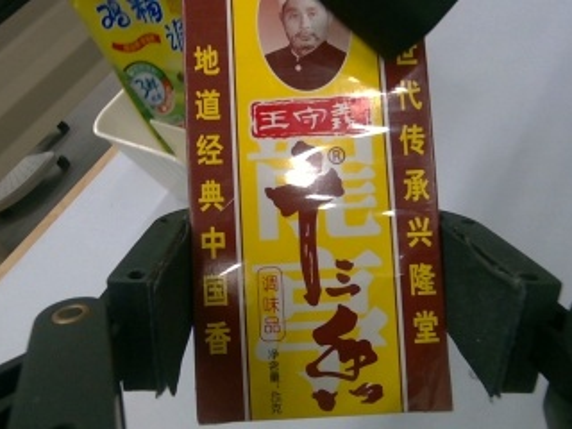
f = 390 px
How far is the box at (313,222) from me, looking through this camera? Approximately 0.082m
How far is the surface at (408,329) from me, looking through this camera? Approximately 0.083m
How far is the surface at (546,106) from me, looking through this camera? Approximately 0.260m
How far is the surface at (261,252) from me, looking through this camera? Approximately 0.081m
